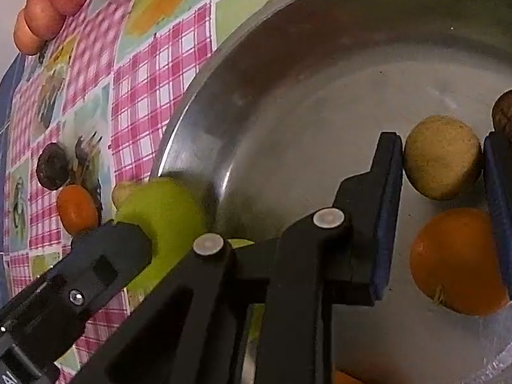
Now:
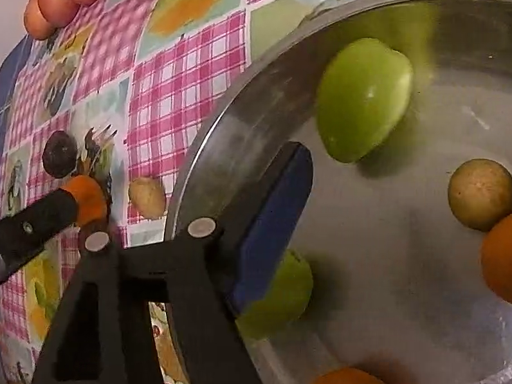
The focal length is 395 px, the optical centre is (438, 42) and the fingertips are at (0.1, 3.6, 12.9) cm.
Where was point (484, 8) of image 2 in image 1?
out of view
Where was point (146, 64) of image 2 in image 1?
[124, 66]
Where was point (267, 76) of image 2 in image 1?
[229, 66]
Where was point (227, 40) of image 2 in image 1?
[195, 34]
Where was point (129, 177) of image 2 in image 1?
[115, 182]
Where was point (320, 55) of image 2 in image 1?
[278, 40]
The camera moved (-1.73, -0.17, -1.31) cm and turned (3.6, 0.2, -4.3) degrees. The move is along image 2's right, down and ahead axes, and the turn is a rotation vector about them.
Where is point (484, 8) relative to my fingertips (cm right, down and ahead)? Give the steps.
Same point in image 1: out of view, so can't triangulate
Depth by eye ≈ 16.2 cm
Right of the camera = (x - centre x) · depth / focal length = (484 - 438) · 16.2 / 395 = 1.9 cm
Down from the camera = (y - centre y) · depth / focal length = (8 - 42) · 16.2 / 395 = -1.4 cm
From the fingertips = (right, down, depth) - fingertips = (1.9, -1.4, 16.2) - (0.1, 3.6, 12.9) = (1.8, -5.0, 3.3) cm
Would the fingertips close on that exact spot? no
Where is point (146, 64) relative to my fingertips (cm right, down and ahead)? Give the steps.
Same point in image 1: (124, 66)
Lens distortion: too large to triangulate
Depth by eye ≈ 24.0 cm
Right of the camera ≈ -22.2 cm
Down from the camera ≈ 1.6 cm
From the fingertips = (right, down, depth) - fingertips = (-22.2, 1.6, 24.0) - (0.1, 3.6, 12.9) = (-22.3, -2.0, 11.1) cm
Would the fingertips close on that exact spot? no
